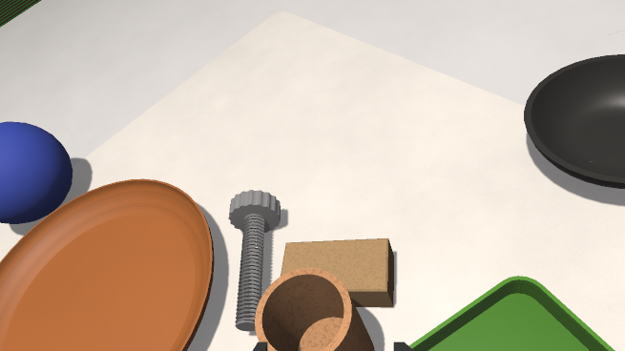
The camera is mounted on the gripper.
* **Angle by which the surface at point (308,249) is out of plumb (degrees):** 90
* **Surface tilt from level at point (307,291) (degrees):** 89
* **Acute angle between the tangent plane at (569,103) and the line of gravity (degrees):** 45
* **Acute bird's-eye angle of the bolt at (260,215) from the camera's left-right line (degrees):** 89
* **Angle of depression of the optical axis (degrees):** 47
